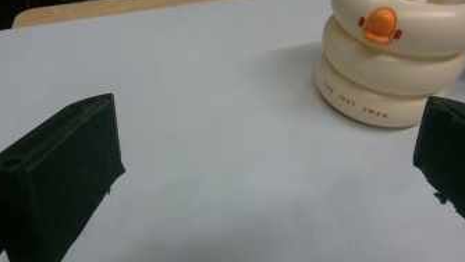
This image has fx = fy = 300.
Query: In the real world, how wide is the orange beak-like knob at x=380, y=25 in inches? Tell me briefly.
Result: 0.6 in, roughly.
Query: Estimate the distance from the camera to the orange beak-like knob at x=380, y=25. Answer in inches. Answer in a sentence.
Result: That's 7.1 in.
